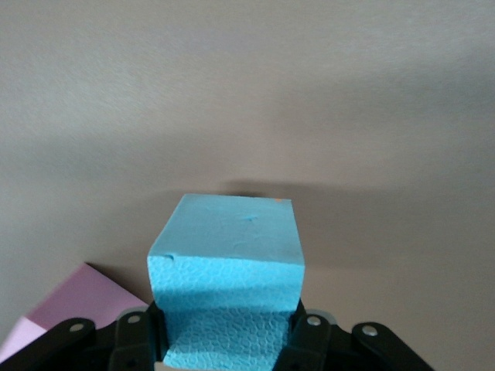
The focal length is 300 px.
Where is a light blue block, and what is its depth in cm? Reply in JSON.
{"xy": [226, 260], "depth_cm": 11.1}
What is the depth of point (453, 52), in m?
0.168
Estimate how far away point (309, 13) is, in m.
0.167
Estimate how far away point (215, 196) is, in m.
0.160
